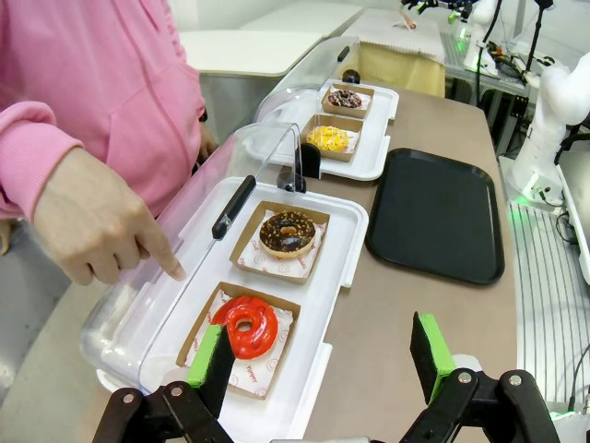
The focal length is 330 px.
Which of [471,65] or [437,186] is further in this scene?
[471,65]

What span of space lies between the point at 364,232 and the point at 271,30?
1429mm

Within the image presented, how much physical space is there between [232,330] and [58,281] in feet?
5.407

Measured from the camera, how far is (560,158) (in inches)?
33.38

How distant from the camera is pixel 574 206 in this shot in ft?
2.338

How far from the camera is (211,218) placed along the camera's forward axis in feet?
1.132

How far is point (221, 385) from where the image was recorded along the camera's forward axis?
0.120 metres

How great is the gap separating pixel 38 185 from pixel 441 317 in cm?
53.9

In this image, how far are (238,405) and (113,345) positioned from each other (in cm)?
18.8

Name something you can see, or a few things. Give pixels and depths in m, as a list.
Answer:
- red donut (244,326): 0.457 m

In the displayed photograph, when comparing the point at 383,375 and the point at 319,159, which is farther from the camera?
the point at 319,159

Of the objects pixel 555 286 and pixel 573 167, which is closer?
pixel 555 286

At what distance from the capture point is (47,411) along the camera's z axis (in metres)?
1.018

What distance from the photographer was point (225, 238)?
58.8 cm

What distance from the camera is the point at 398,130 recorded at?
2.725ft

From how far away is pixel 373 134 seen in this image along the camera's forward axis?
80.5 centimetres

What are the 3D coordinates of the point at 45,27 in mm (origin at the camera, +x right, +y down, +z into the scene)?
(-342, -273, 304)

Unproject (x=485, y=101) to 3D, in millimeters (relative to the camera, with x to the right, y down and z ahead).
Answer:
(1269, -829, 1871)
